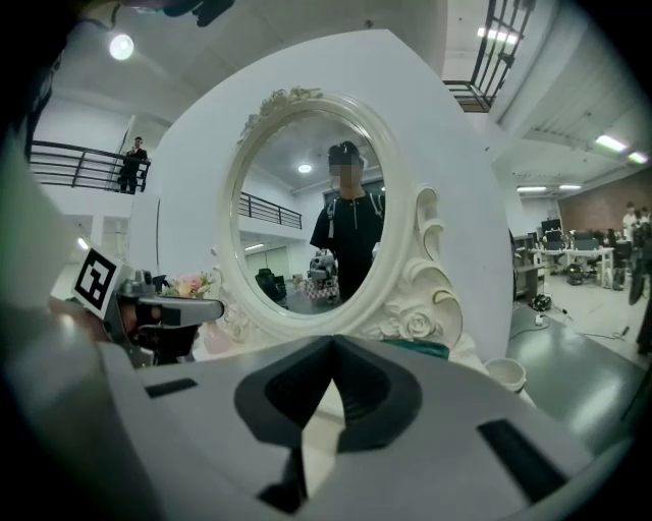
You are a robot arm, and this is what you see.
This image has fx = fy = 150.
the spot at (219, 182) depth value (mm): 417
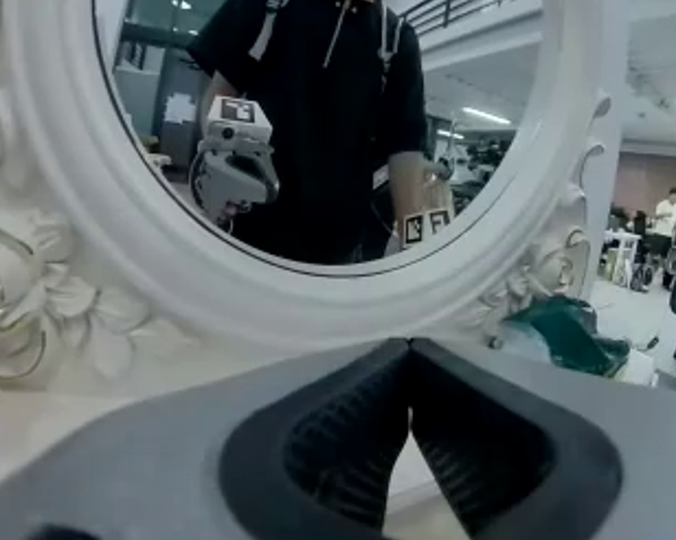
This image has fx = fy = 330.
the spot at (582, 341) depth value (mm): 265
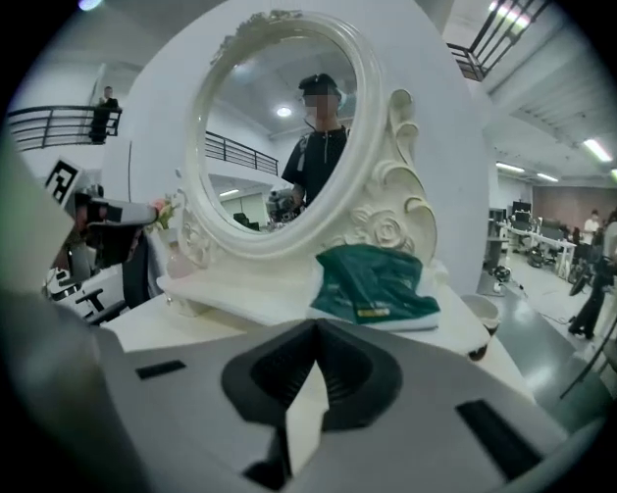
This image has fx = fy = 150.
the spot at (294, 335) depth value (mm): 77
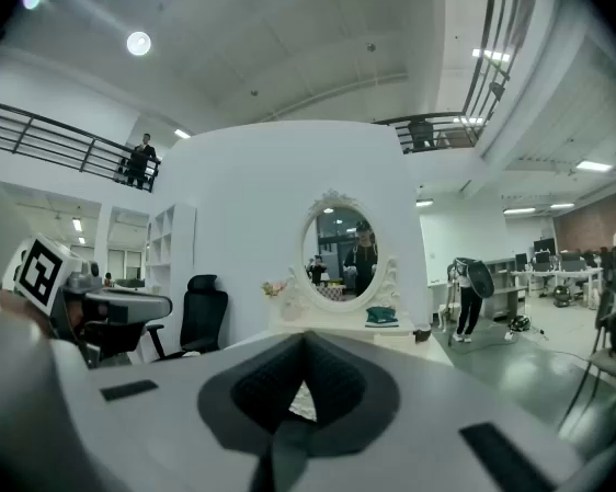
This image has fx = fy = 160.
the spot at (338, 240) depth value (mm): 1011
